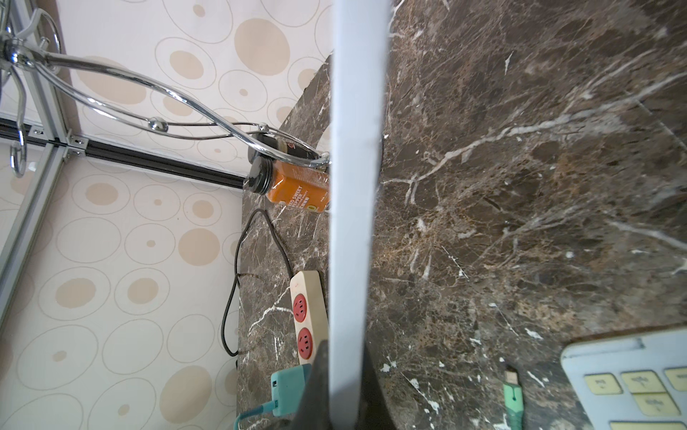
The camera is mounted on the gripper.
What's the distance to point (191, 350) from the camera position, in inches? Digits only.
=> 23.6
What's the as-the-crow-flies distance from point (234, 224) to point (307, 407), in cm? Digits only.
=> 79.9
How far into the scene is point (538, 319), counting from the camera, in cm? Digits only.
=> 16.7
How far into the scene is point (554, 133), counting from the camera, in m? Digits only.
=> 0.173
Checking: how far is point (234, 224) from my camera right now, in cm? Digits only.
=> 78.3
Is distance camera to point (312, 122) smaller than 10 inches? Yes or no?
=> no
